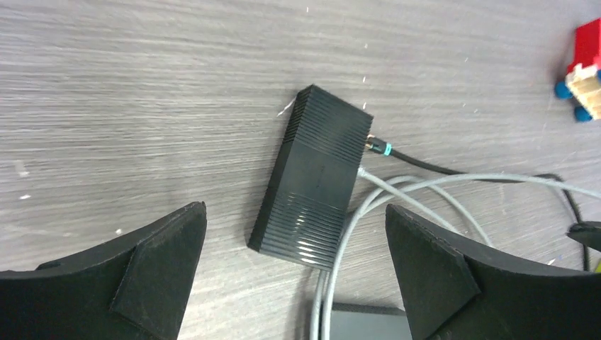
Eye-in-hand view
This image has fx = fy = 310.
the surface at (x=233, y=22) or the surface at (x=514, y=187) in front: The surface at (x=233, y=22)
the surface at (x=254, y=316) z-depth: 25 centimetres
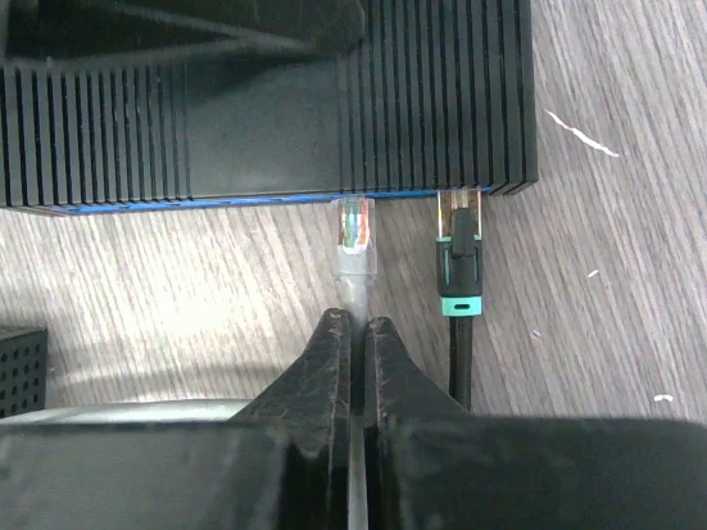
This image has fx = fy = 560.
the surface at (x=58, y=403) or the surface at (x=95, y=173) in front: The surface at (x=95, y=173)
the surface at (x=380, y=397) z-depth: 9 centimetres
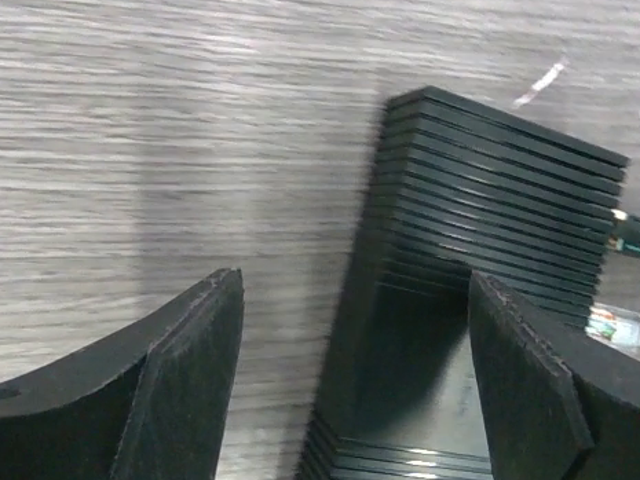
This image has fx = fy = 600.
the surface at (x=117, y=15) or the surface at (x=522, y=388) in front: The surface at (x=522, y=388)
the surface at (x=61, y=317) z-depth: 15 centimetres
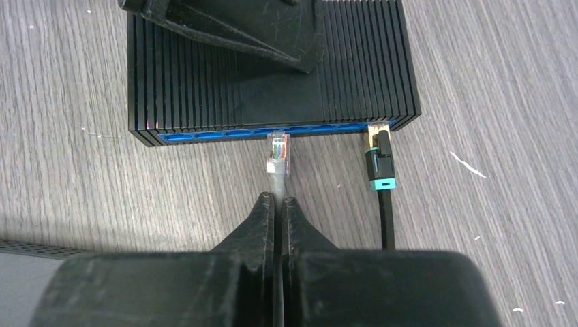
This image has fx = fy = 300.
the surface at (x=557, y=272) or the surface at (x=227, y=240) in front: The surface at (x=227, y=240)
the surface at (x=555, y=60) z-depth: 19 centimetres
